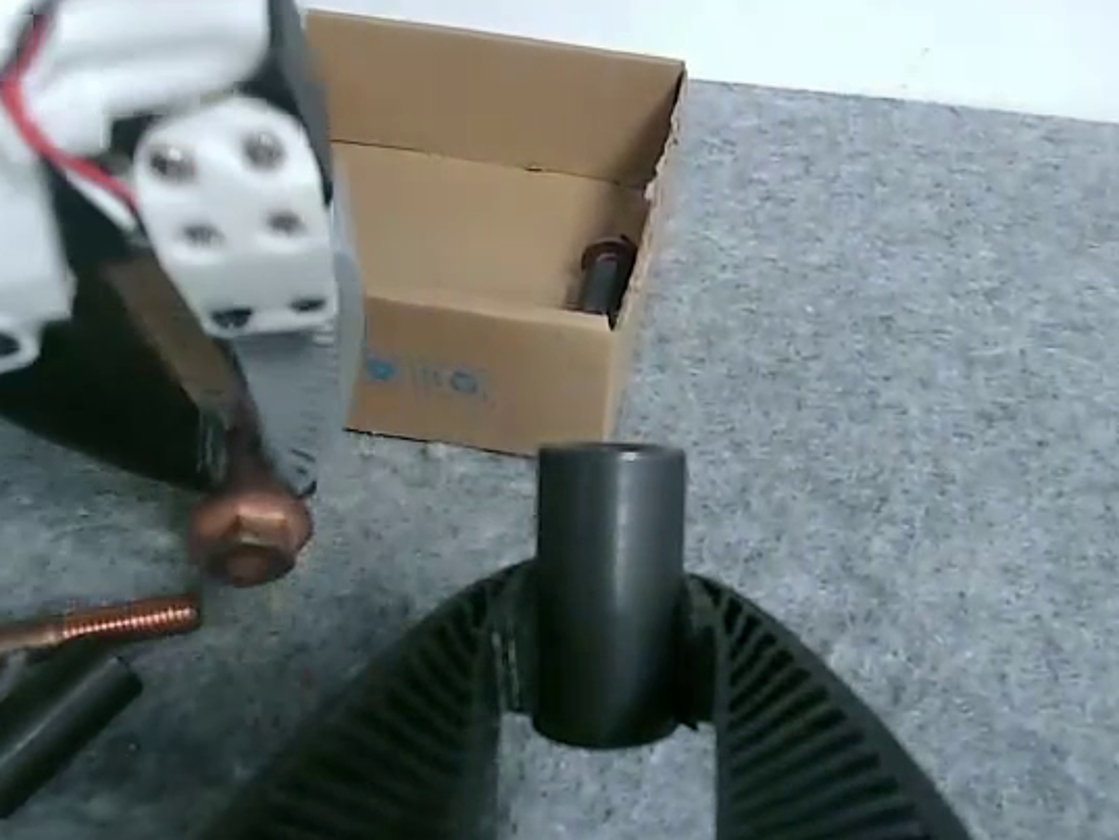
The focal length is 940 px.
Of the two, the threaded copper bolt @ (171,613) and the box @ (492,153), the one nearest the camera is the threaded copper bolt.
Measured across, the smooth black tubular sleeve @ (607,570) comes to 0.02 meters.
Measured end to end, the smooth black tubular sleeve @ (607,570) is approximately 0.04 meters.
The z-distance from the camera to the smooth black tubular sleeve @ (607,570) is 0.12 meters.
